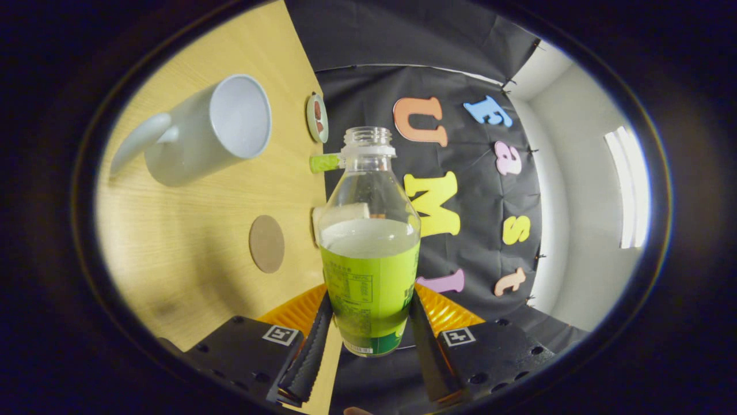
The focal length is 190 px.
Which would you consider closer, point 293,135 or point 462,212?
point 293,135

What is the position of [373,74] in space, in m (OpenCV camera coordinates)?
(0.001, -0.860, 0.742)

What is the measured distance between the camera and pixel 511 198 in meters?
0.880

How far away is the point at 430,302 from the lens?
104mm

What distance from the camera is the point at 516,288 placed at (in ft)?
2.880

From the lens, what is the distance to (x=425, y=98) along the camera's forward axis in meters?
0.799

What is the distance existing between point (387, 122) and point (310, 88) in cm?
40.7

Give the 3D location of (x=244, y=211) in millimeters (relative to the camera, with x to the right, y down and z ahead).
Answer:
(-204, 0, 240)

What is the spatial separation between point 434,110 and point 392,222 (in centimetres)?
99.7

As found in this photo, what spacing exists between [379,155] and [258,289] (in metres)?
0.298

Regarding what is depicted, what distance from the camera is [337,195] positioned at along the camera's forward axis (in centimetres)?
10.3

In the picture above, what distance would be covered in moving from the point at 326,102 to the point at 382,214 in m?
0.931

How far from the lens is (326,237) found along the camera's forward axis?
0.320ft

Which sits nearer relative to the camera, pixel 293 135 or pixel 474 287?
pixel 293 135

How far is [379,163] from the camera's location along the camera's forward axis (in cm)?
10.2

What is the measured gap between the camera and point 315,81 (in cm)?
61.5

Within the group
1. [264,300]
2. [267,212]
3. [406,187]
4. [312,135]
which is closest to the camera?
[264,300]

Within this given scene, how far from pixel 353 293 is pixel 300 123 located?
24.07 inches

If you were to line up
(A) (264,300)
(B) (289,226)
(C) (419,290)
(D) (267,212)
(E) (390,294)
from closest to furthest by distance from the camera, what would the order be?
(E) (390,294), (C) (419,290), (A) (264,300), (D) (267,212), (B) (289,226)

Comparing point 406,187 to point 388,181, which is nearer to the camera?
point 388,181

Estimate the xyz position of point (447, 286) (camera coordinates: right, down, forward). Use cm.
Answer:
(38.5, 45.1, 84.7)

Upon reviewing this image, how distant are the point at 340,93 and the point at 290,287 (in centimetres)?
96.7

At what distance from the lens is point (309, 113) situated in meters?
0.539
